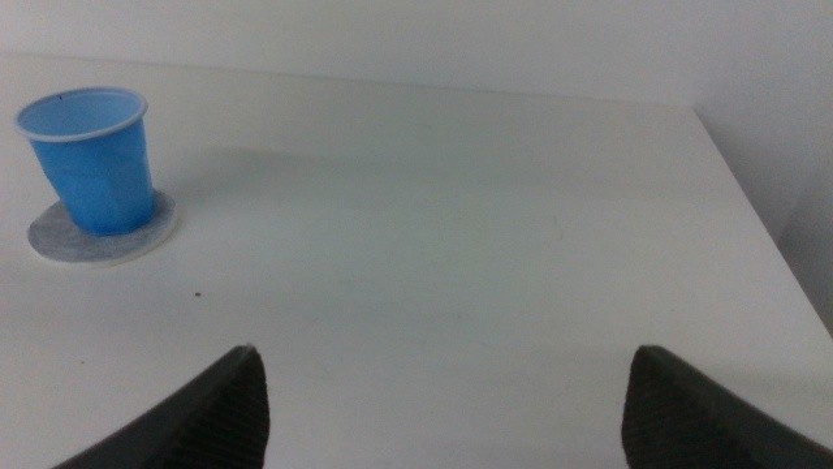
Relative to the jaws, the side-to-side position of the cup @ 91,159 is 19.3 centimetres to the left.
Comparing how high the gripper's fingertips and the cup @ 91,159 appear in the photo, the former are lower.
